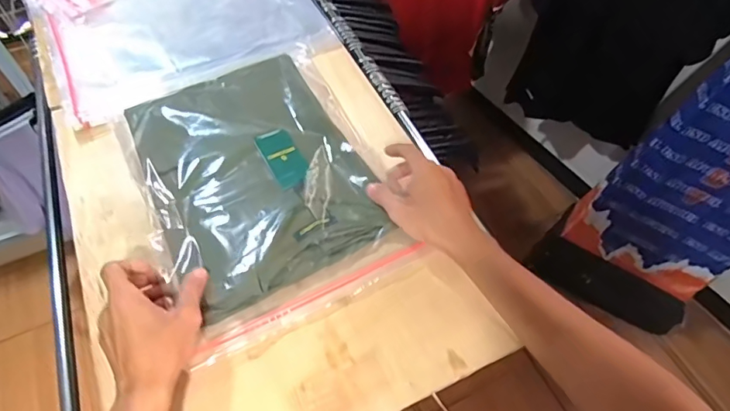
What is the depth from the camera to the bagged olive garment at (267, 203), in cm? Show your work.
Edge pixels: (151, 249), (399, 125)
True span parallel to the image plane ≈ 33.9 cm
Apparent span = √((399 - 151)² + (249 - 125)²) = 277 px
Focal length ≈ 490 px
Depth = focal length · true span / apparent span = 490 · 33.9 / 277 = 60.0 cm
